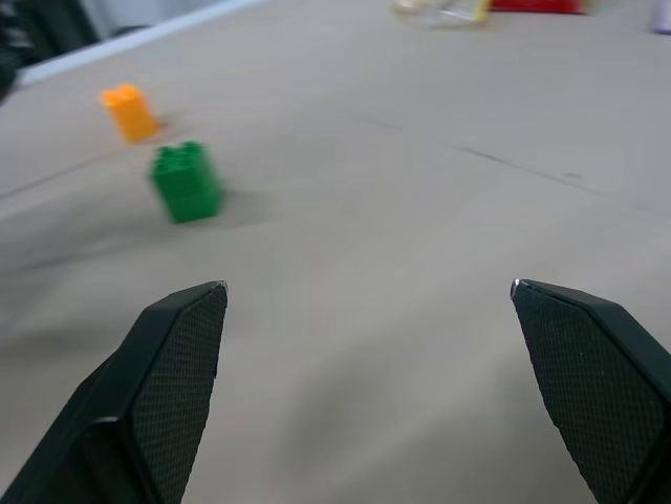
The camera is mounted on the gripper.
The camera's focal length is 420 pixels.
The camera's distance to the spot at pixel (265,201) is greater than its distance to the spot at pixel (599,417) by 18.8 cm.
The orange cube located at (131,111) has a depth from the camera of 34.8 cm.
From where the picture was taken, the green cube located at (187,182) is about 23.9 cm away.
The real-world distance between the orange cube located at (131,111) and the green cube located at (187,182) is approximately 15.9 cm.
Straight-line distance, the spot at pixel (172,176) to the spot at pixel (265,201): 5.6 cm.
